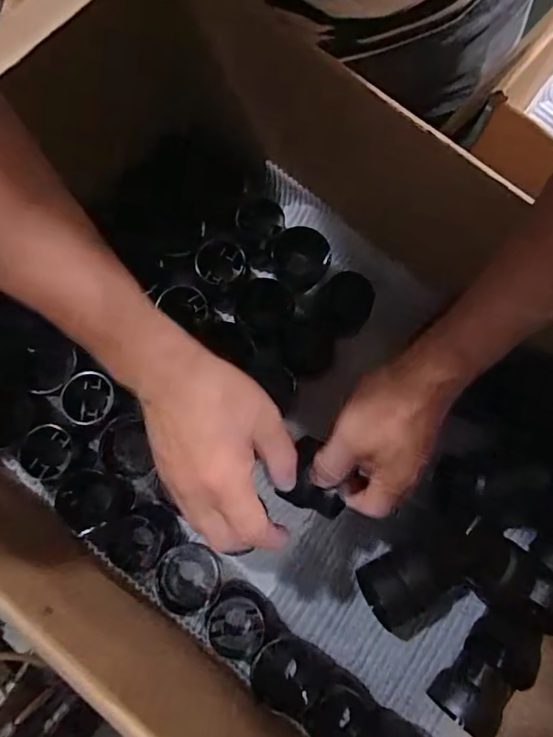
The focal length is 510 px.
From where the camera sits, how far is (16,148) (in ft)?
0.87

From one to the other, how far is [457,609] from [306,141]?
45.6cm

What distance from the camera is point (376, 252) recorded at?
0.49m

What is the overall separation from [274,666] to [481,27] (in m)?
0.63

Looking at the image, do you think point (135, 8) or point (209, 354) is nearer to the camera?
point (209, 354)

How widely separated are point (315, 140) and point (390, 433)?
302 mm

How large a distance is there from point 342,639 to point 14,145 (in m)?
0.45

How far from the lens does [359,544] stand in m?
0.48

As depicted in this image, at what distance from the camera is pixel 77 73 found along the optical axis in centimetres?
43.2

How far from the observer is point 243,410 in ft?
1.05

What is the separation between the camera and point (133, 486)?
47.2 cm

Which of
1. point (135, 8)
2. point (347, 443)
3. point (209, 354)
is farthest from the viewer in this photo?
point (135, 8)

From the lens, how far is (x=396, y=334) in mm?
473

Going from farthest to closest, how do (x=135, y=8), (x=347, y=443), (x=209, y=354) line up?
(x=135, y=8) → (x=347, y=443) → (x=209, y=354)

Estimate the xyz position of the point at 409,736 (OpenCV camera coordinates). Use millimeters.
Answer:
(112, 310, 432)

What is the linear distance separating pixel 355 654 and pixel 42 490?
12.32 inches

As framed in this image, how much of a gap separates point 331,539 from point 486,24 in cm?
52.3

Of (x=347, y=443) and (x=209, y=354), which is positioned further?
(x=347, y=443)

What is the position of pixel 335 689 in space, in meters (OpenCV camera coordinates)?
(0.051, 0.276, 0.440)

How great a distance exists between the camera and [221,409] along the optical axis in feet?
1.03

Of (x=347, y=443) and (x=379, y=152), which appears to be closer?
(x=347, y=443)

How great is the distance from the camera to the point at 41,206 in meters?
0.27

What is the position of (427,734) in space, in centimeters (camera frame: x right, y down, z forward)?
(12.7, 30.9, 43.3)
